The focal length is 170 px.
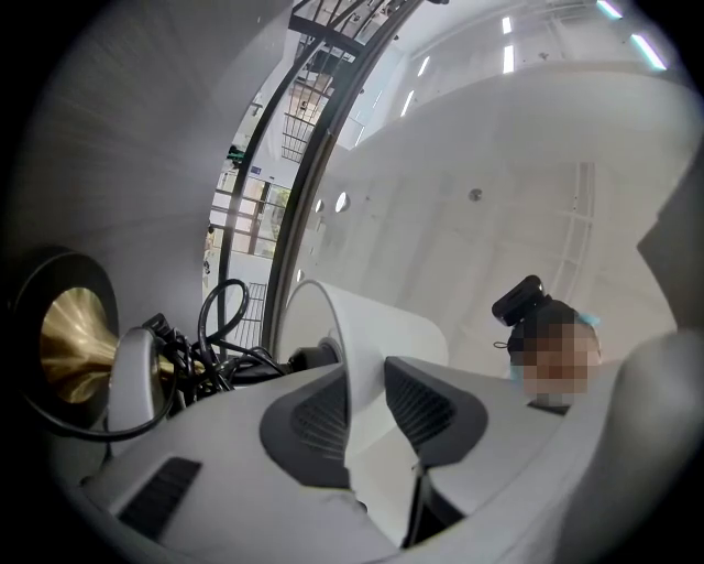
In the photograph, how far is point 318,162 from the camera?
0.47m

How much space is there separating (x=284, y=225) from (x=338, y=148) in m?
6.49

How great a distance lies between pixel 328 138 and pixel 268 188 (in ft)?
25.04

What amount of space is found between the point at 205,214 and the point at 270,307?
380mm

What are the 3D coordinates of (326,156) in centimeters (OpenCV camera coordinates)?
(-9.7, -41.8, 47.8)

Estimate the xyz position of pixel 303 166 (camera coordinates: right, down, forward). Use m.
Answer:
(-0.169, -0.372, 0.465)

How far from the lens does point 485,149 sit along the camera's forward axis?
6.093ft

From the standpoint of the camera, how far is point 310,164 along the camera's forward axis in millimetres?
463

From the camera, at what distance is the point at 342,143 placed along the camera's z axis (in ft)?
15.43

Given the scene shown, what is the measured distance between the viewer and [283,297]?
58.0 centimetres

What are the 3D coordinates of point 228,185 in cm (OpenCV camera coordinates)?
(-520.4, -392.8, 528.6)

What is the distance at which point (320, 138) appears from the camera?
1.458 ft

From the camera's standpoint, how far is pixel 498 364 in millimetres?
1645

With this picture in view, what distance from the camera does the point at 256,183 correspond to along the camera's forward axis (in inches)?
229.55

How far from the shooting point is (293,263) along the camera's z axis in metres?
0.56
